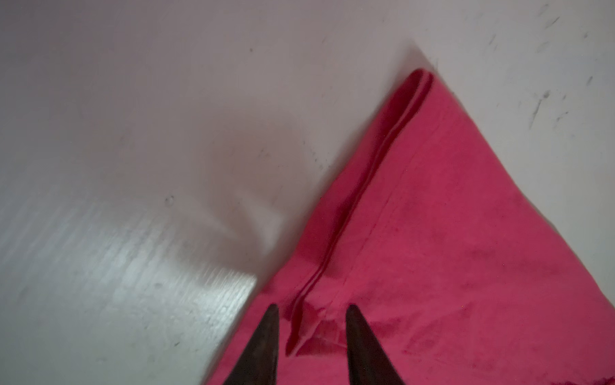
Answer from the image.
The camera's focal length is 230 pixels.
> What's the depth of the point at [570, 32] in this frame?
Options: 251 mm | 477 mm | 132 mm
132 mm
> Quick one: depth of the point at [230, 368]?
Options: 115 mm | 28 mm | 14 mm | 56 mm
115 mm
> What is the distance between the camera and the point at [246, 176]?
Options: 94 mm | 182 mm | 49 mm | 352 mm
94 mm
